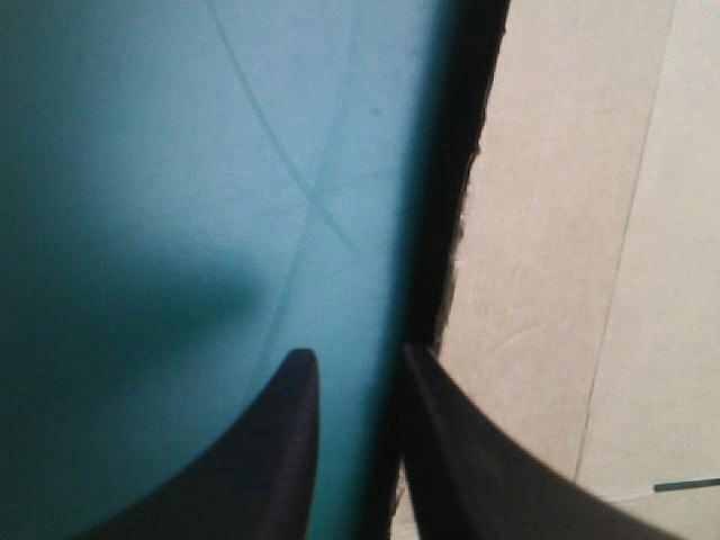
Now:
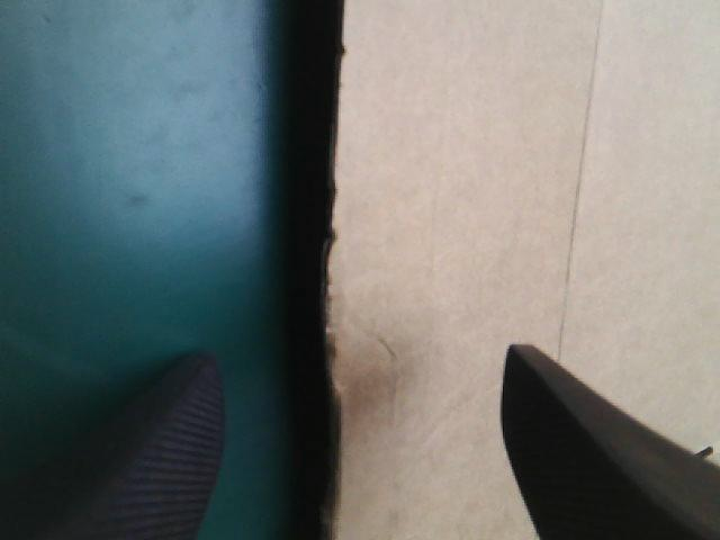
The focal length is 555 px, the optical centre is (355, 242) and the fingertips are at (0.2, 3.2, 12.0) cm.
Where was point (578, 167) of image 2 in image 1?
[635, 178]
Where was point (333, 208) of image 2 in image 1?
[481, 131]
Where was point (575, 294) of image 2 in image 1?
[622, 283]
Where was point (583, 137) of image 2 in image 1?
[640, 156]
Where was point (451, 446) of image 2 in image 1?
[520, 359]
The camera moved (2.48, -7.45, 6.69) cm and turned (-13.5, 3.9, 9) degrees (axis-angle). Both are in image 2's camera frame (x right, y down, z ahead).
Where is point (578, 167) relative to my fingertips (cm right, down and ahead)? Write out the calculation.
Same point in image 1: (635, 178)
Lens distortion: small
With the camera's turn undone = (635, 178) rotated by (13.5, -3.9, -9) degrees = (581, 1)
Shift in y = 1 - 167 = -166 px
Pixels from centre = 1 - 242 = -241 px
Depth = (focal length · move down - pixels from centre · move ahead) / shift = (555 · (-7.45) - (-241) · 6.69) / (-166) = (-4134.75 - (-1612.29)) / (-166) = -2522.46 / (-166) = 15.2 cm
Right of the camera = (x - centre x) · depth / focal length = (578 - 355) · 15.2 / 555 = 6.1 cm
Down from the camera = (y - centre y) · depth / focal length = (167 - 242) · 15.2 / 555 = -2.1 cm
From the fingertips = (right, down, depth) - fingertips = (6.1, -2.1, 15.2) - (0.2, 3.2, 12.0) = (5.9, -5.3, 3.2) cm
Between the fingers? no
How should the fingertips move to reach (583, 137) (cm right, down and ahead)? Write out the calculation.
Same point in image 1: (640, 156)
Lens distortion: small
With the camera's turn undone = (640, 156) rotated by (13.5, -3.9, -9) degrees = (585, -24)
Shift in y = -24 - 137 = -161 px
Pixels from centre = -24 - 242 = -266 px
Depth = (focal length · move down - pixels from centre · move ahead) / shift = (555 · (-7.45) - (-266) · 6.69) / (-161) = (-4134.75 - (-1779.54)) / (-161) = -2355.21 / (-161) = 14.6 cm
Right of the camera = (x - centre x) · depth / focal length = (583 - 355) · 14.6 / 555 = 6.0 cm
Down from the camera = (y - centre y) · depth / focal length = (137 - 242) · 14.6 / 555 = -2.8 cm
From the fingertips = (right, down, depth) - fingertips = (6.0, -2.8, 14.6) - (0.2, 3.2, 12.0) = (5.8, -6.0, 2.6) cm
Between the fingers? no
